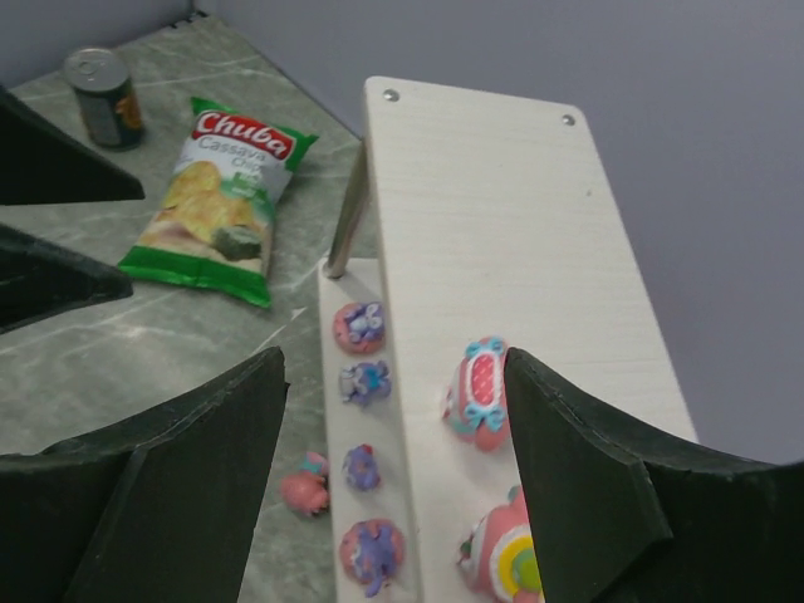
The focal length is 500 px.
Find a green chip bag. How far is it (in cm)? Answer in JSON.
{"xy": [207, 238], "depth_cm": 58.7}
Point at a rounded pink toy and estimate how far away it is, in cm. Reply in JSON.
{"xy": [358, 325], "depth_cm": 56.8}
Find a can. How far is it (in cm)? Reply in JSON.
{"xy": [98, 78], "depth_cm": 59.6}
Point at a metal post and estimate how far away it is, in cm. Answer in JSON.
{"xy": [356, 197], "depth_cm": 47.7}
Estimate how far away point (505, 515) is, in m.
0.219
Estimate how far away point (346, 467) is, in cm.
48.7
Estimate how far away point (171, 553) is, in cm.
8.0
